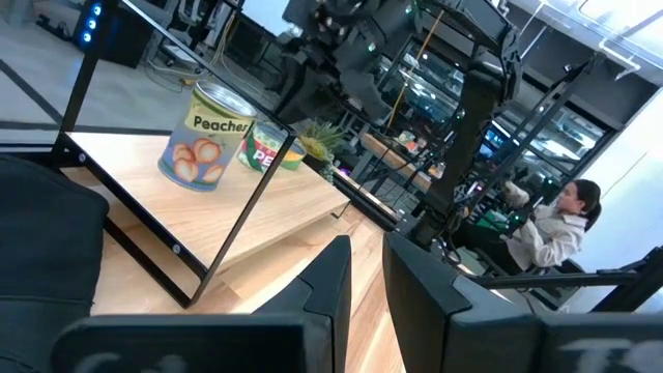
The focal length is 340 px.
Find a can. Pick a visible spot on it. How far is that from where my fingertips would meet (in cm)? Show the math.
Where the fingertips would meet: pixel (365, 248), depth ≈ 11.0 cm
Can: pixel (205, 138), depth ≈ 32.8 cm
Forward = object depth - fingertip depth = 32.8 - 11.0 = 21.8 cm
Right of the fingertips ≈ -13.7 cm
Down from the fingertips ≈ -7.0 cm
Straight-line distance = √(forward² + right² + down²) = √(21.8² + (-13.7)² + (-7.0)²) = 26.7 cm
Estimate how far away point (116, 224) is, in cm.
30.2
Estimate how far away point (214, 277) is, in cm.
34.3
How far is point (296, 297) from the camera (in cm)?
6.4
